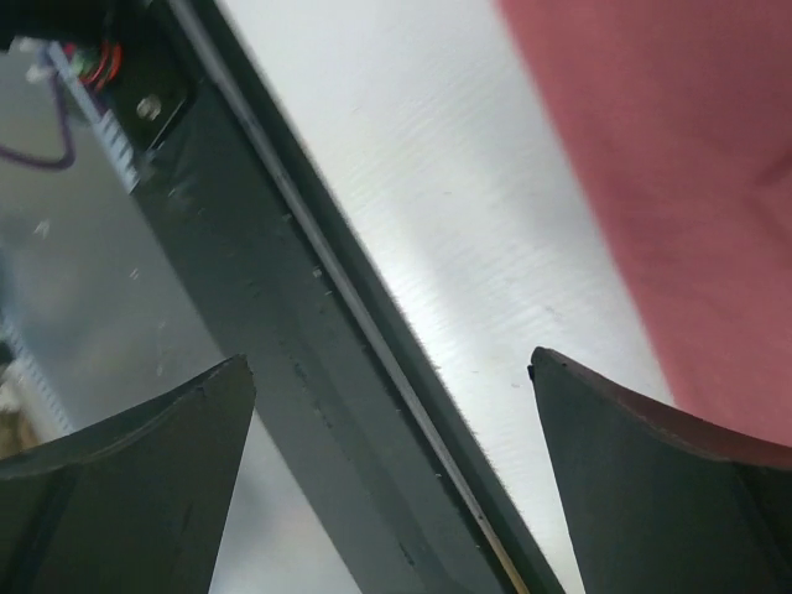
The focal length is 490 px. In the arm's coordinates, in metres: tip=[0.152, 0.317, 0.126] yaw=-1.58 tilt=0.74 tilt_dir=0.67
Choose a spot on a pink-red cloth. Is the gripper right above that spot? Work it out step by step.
Pink-red cloth: pixel (693, 186)
Going straight down, the gripper lands at: (504, 266)
Error right in the image ≈ 0.077 m
Error up in the image ≈ 0.045 m
Image right, in the arm's axes = (cos(yaw), sin(yaw)) = (cos(-1.58), sin(-1.58)) = (-0.009, -1.000)
Image up, in the arm's axes = (-sin(yaw), cos(yaw)) = (1.000, -0.009)
Move = error right * image right + error up * image up = 0.077 * (-0.009, -1.000) + 0.045 * (1.000, -0.009) = (0.044, -0.077) m
New position = tip + move = (0.152, 0.317) + (0.044, -0.077) = (0.196, 0.240) m
Distance to move = sqrt(0.044^2 + (-0.077)^2) = 0.089 m
Lined up (within 0.02 m)? 0.089 >= 0.02, so no
